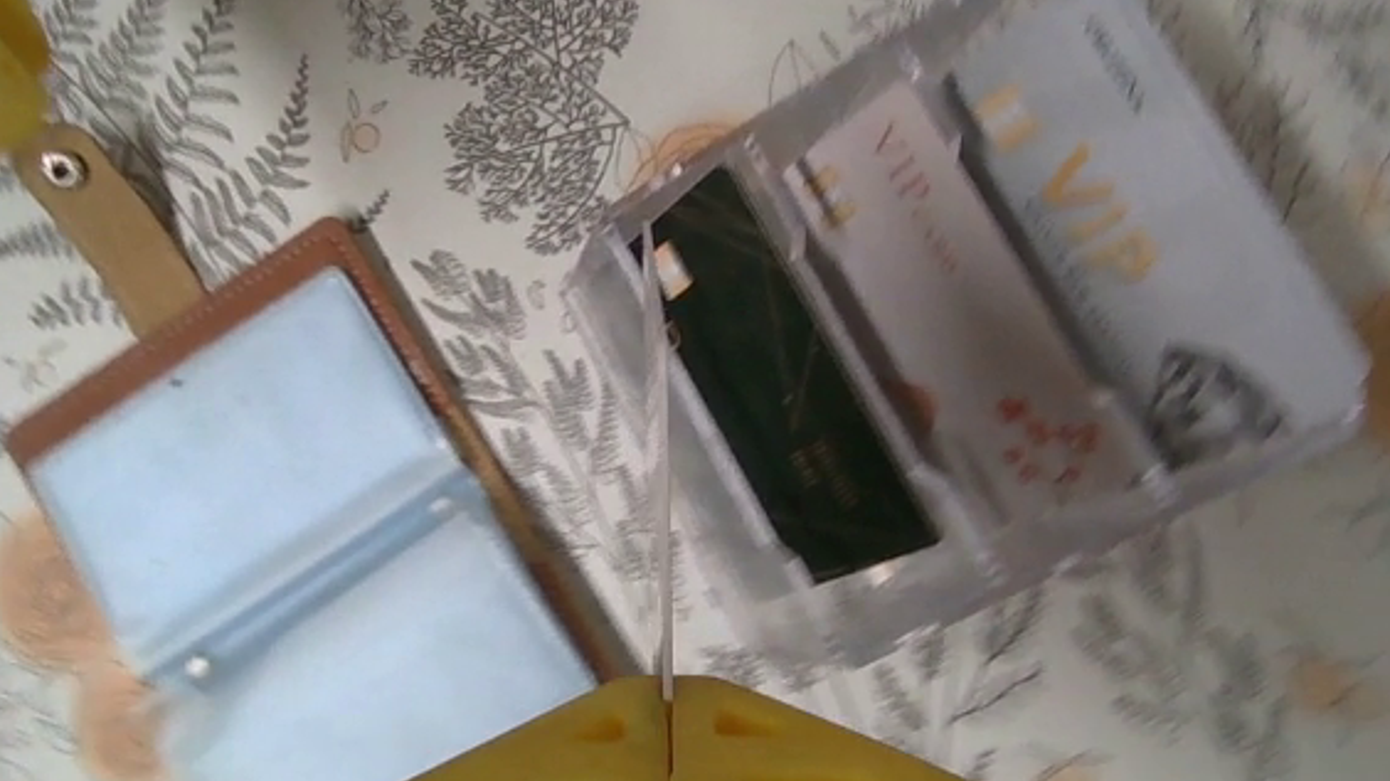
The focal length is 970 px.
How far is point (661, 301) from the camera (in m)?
0.21
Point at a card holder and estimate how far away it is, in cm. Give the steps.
Location: (311, 555)
Edge pixels: (129, 659), (484, 442)
Size in the image = sqrt((484 - 129)^2 + (659 - 442)^2) = 416 px
Real size ≈ 10.1 cm
Distance = focal length * real size / size in the image = 970 * 10.1 / 416 = 23.6 cm
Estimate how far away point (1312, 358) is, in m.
0.16
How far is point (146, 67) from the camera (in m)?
0.26
